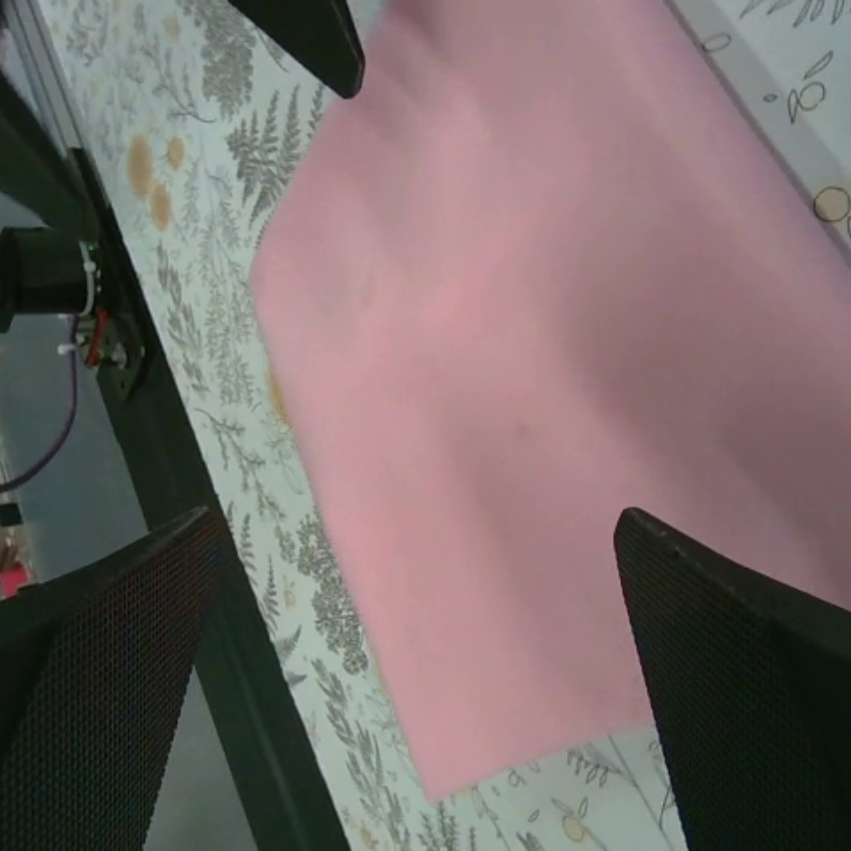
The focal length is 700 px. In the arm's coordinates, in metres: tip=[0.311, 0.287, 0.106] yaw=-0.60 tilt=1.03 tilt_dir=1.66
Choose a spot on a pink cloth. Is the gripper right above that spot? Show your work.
Pink cloth: pixel (554, 302)
Going straight down, the gripper lands at: (609, 474)
Offset right in the image ≈ -0.020 m
Offset up in the image ≈ 0.049 m
Image right, in the arm's axes = (cos(yaw), sin(yaw)) = (cos(-0.60), sin(-0.60)) = (0.825, -0.565)
Image up, in the arm's axes = (-sin(yaw), cos(yaw)) = (0.565, 0.825)
Move = offset right · image right + offset up · image up = -0.020 · (0.825, -0.565) + 0.049 · (0.565, 0.825) = (0.011, 0.052) m
Goal = tip + move = (0.311, 0.287) + (0.011, 0.052) = (0.322, 0.339) m
Length of the move = √(0.011² + 0.052²) = 0.053 m
Lined up (within 0.02 m)? 0.053 ≥ 0.02, so no
